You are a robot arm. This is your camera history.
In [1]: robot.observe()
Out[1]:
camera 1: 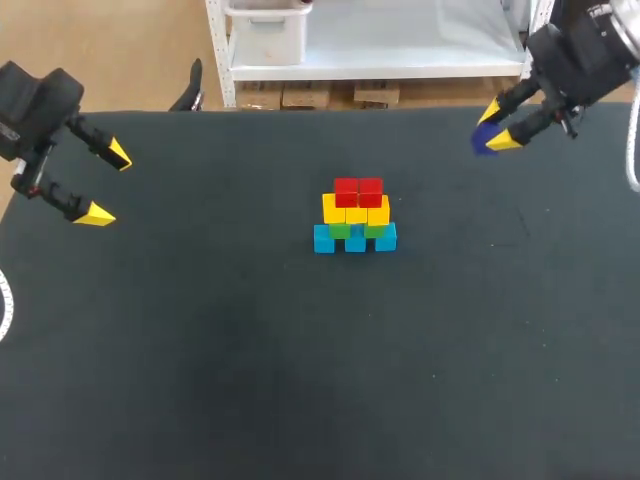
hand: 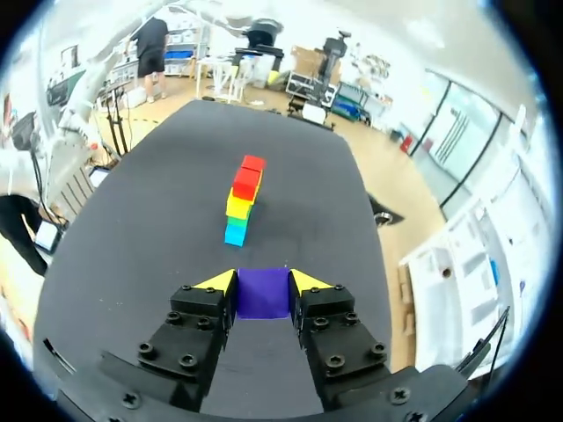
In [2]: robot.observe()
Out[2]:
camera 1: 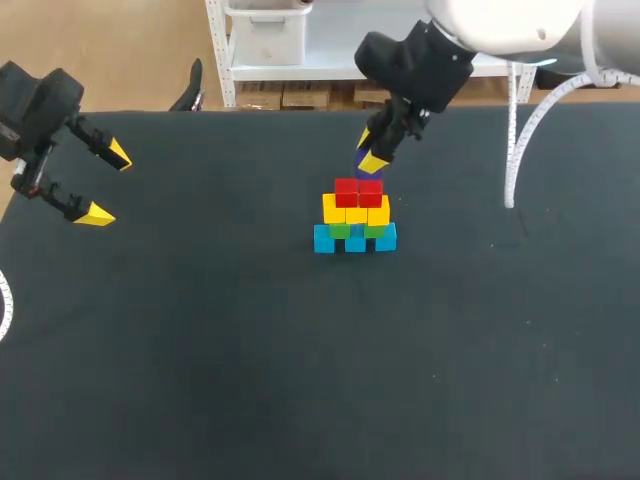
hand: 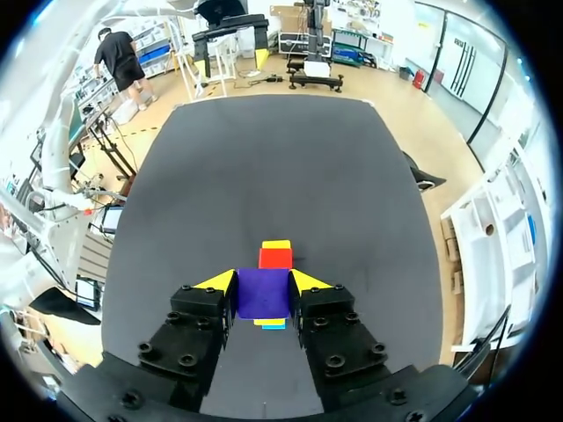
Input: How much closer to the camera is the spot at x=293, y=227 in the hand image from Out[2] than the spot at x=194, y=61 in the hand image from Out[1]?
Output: 8.6 feet.
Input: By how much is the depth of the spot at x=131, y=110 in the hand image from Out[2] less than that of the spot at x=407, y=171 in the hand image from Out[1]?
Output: 1.9 feet.
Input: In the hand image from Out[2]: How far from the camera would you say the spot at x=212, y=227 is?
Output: About 1.0 feet.
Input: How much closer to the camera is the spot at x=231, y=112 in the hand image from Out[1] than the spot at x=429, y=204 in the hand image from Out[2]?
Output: 1.7 feet.
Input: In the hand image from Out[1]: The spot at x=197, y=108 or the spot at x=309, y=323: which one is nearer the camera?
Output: The spot at x=309, y=323.
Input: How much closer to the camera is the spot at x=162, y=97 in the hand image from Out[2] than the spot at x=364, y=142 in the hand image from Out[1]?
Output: 1.7 feet.
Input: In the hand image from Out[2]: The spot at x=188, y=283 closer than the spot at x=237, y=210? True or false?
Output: True.
